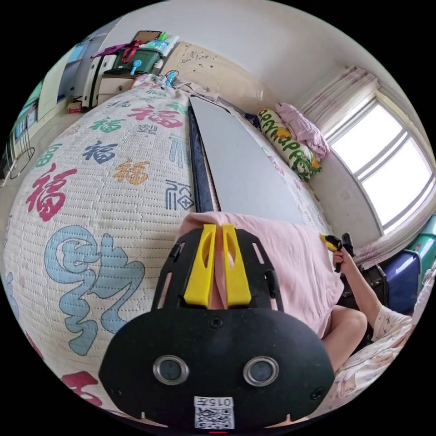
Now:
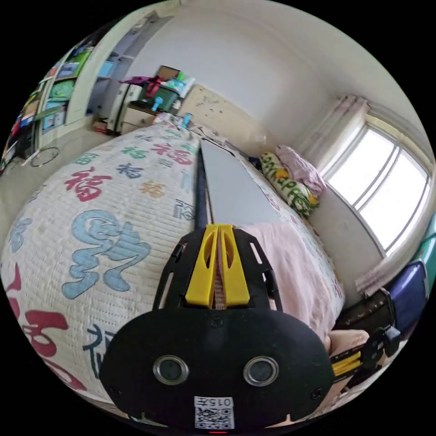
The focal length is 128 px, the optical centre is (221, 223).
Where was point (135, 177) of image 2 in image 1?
[107, 160]
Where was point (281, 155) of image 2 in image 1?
[282, 113]
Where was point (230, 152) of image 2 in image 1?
[225, 109]
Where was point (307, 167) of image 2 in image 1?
[312, 129]
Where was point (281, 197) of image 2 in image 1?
[282, 158]
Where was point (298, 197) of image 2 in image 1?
[300, 159]
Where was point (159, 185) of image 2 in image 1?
[140, 163]
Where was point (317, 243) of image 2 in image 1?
[318, 209]
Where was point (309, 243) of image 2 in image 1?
[312, 211]
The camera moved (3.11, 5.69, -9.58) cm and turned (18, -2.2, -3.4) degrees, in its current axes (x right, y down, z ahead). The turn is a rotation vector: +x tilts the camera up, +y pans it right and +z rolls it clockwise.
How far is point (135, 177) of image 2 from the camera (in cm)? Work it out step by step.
Same point in image 1: (107, 160)
Lens distortion: too large to triangulate
Depth: about 34.3 cm
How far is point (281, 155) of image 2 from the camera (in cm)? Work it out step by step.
Same point in image 1: (282, 113)
Lens distortion: too large to triangulate
Depth: about 163.4 cm
